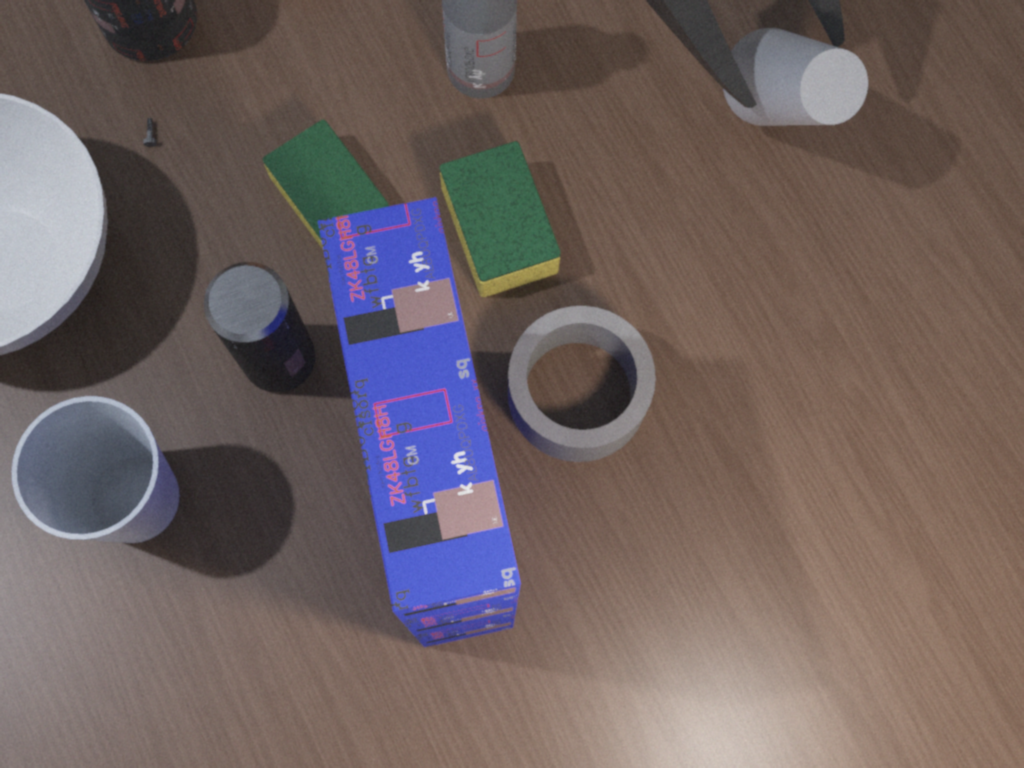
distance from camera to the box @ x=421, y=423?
About 64.0cm from the camera.
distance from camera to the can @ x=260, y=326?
About 80.6cm from the camera.
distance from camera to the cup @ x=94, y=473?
About 90.4cm from the camera.
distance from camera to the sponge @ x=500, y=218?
About 92.7cm from the camera.
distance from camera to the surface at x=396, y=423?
About 63.9cm from the camera.
